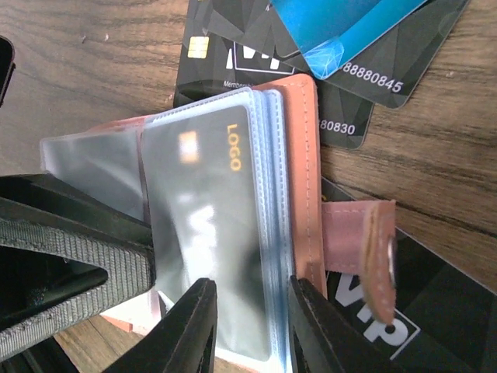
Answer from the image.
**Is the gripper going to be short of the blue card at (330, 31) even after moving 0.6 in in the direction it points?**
Yes.

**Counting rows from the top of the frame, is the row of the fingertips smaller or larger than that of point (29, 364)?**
Smaller.

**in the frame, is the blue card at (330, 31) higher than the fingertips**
Yes.

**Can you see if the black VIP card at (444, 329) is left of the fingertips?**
No.

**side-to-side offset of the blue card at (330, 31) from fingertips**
Right 2.3 cm.

